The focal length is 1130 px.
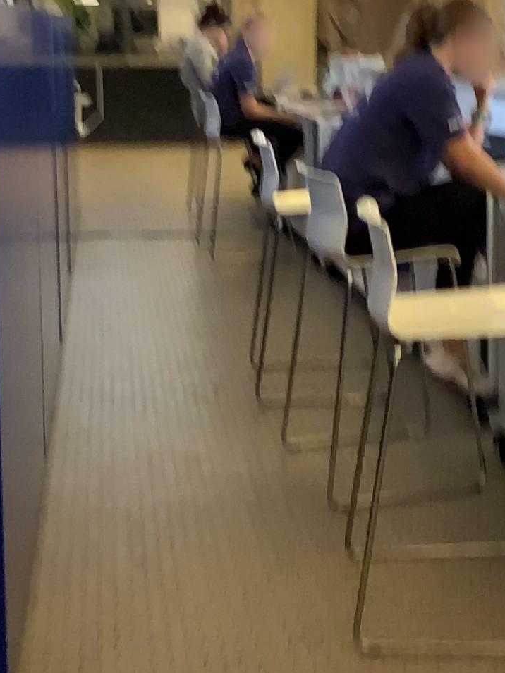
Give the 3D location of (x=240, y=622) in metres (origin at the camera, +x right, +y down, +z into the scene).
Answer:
(-0.02, 0.69, 2.83)

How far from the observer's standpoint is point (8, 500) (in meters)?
3.31

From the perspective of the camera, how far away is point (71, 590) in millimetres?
2997

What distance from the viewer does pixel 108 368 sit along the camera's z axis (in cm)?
475

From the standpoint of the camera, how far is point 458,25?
3.34 m

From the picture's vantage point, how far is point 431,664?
8.63 feet

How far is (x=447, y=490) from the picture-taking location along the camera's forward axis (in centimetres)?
359

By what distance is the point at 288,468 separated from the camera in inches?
149

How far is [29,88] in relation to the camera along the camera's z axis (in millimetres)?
2269

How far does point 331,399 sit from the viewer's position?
174 inches

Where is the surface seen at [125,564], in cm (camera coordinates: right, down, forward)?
(-34, 61, 313)

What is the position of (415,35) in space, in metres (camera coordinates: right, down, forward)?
(0.49, -0.90, 3.31)
